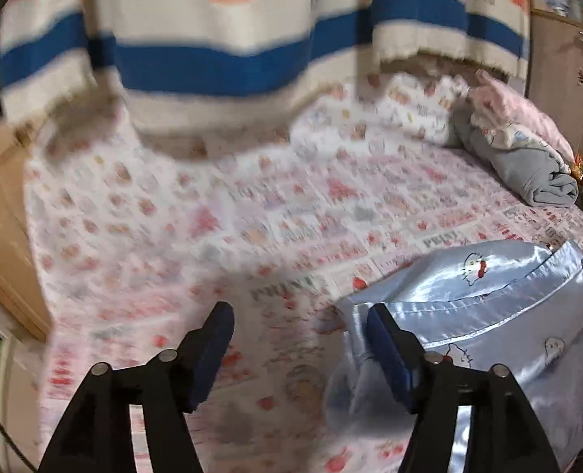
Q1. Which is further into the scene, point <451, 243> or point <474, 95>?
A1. point <474, 95>

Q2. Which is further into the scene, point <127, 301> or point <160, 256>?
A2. point <160, 256>

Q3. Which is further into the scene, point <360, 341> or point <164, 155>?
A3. point <164, 155>

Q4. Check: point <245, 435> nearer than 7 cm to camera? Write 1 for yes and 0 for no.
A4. 0

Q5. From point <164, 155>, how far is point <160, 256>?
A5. ~15.9 cm

